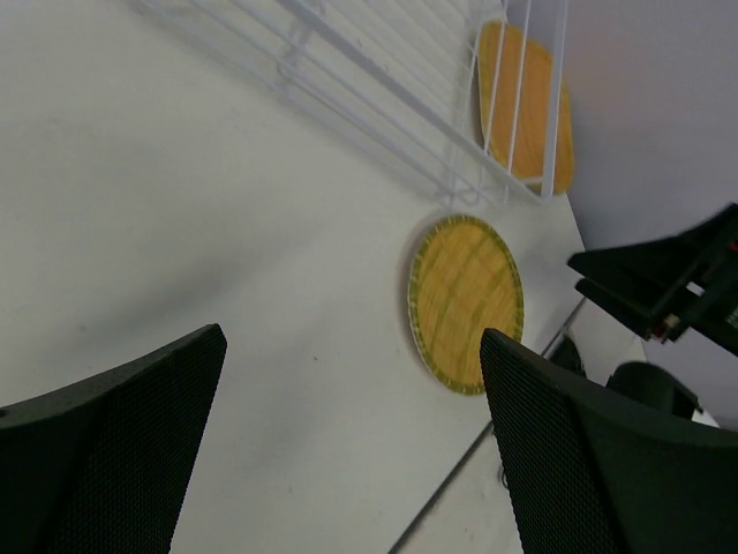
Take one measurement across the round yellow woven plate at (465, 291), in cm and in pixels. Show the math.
Physical size ~ 17.7 cm
Edges: (465, 216), (465, 394)
Apparent size = 394 - 216 = 178 px
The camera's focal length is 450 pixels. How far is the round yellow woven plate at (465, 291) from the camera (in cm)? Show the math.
Distance = focal length * physical size / apparent size = 450 * 17.7 / 178 = 44.7 cm
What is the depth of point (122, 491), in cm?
9.1
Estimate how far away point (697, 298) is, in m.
0.336
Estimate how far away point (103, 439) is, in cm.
8.4
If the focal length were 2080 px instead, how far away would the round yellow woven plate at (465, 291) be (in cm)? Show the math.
Distance = focal length * physical size / apparent size = 2080 * 17.7 / 178 = 206.8 cm
